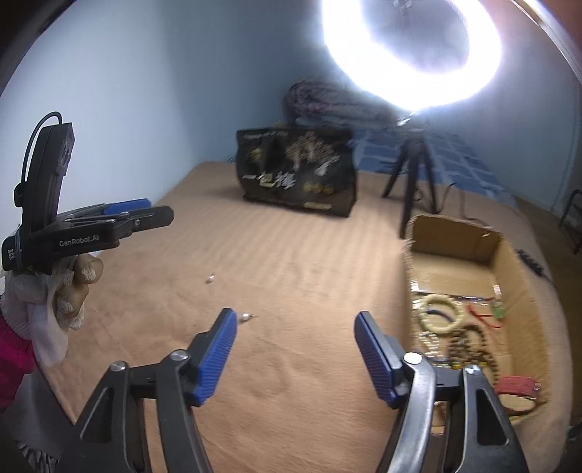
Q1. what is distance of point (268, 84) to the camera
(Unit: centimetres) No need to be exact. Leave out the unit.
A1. 83

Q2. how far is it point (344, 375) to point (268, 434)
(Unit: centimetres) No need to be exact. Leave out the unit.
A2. 9

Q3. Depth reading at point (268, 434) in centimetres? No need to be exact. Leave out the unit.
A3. 15

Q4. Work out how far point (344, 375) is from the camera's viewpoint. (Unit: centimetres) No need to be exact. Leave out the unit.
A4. 19

